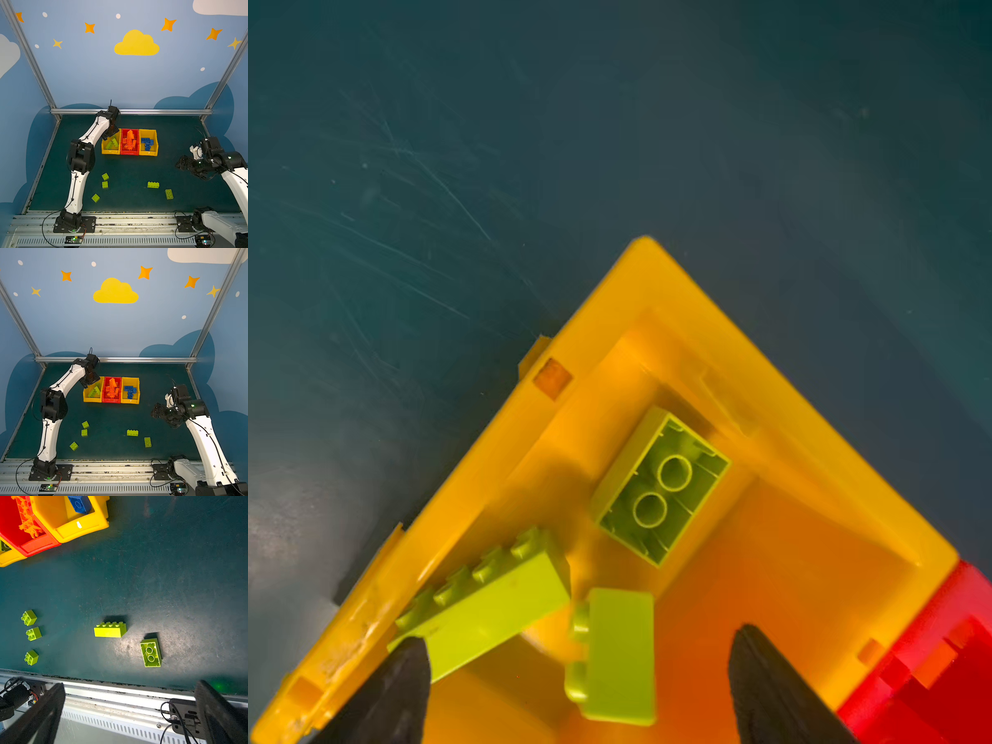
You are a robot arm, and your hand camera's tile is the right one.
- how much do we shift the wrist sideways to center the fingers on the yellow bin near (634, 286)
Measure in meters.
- For the yellow bin near (634, 286): 0.015 meters right.
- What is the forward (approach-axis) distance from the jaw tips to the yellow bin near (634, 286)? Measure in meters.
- Approx. 0.033 meters.
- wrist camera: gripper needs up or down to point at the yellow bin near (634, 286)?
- Up from the camera's view.
